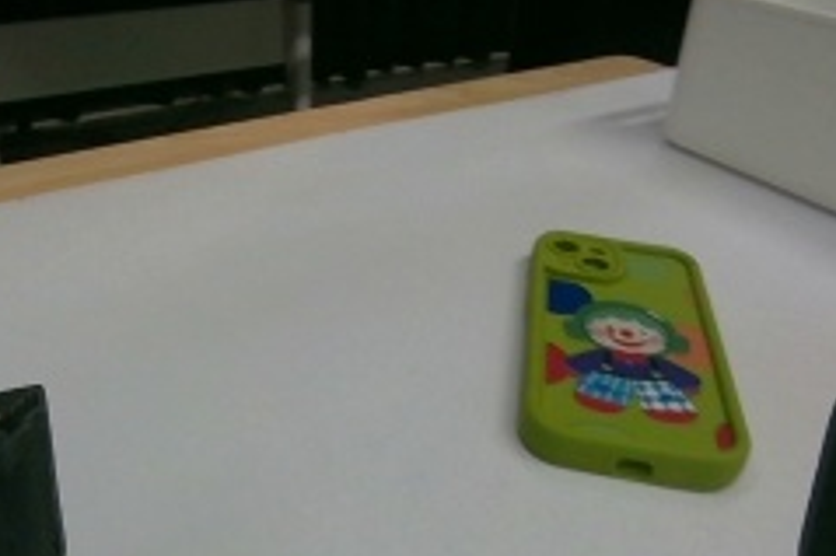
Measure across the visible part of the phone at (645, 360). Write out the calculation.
Actual size ≈ 7.5 cm
Opposite edges: (527, 352), (729, 367)
Apparent size = √((729 − 527)² + (367 − 352)²) = 203 px
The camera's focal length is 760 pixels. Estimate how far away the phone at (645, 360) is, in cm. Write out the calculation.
Depth = focal length × actual size ÷ apparent size = 760 × 7.5 ÷ 203 = 28.1 cm
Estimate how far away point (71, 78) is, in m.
1.613
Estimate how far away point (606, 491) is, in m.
0.247
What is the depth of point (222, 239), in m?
0.367
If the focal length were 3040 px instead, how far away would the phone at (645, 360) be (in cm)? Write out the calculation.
Depth = focal length × actual size ÷ apparent size = 3040 × 7.5 ÷ 203 = 112.3 cm
